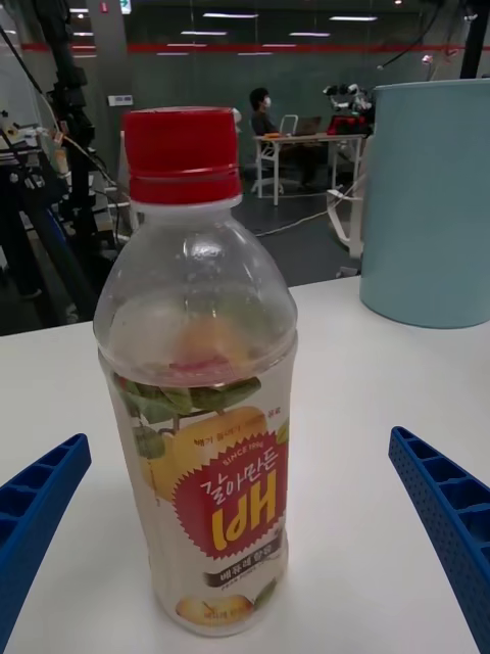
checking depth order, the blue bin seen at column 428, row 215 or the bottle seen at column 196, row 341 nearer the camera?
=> the bottle
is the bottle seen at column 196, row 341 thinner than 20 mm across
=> no
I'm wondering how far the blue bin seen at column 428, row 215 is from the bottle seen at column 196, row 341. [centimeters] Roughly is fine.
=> 34 cm
